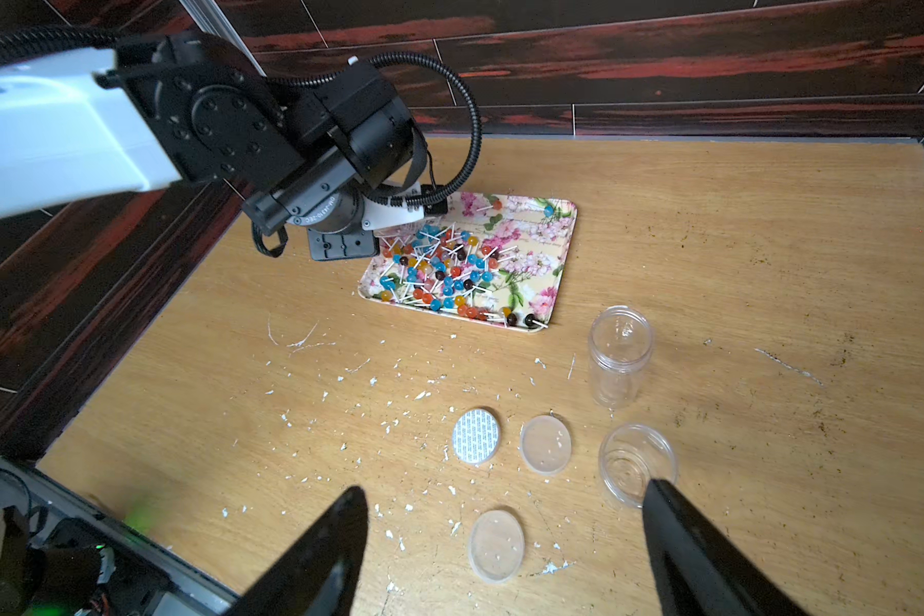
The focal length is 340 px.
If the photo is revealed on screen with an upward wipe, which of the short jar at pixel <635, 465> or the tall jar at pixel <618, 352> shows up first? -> the short jar
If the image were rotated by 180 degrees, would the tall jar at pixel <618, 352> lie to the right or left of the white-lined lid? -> left
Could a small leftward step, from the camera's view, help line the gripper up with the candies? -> yes
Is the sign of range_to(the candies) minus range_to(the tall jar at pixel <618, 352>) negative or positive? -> positive
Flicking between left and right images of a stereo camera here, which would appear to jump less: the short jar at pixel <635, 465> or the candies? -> the candies
